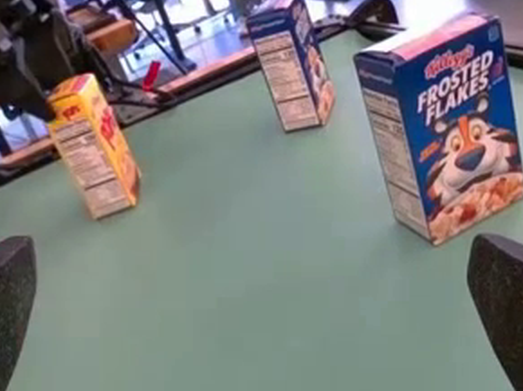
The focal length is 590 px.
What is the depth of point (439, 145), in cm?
34.4
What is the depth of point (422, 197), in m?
0.35
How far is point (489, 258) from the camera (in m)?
0.11
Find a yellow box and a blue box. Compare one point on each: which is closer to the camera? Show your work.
Yellow box: pixel (89, 137), depth ≈ 53.6 cm
Blue box: pixel (433, 74), depth ≈ 32.7 cm
Depths: 32.7 < 53.6
Closer: blue box
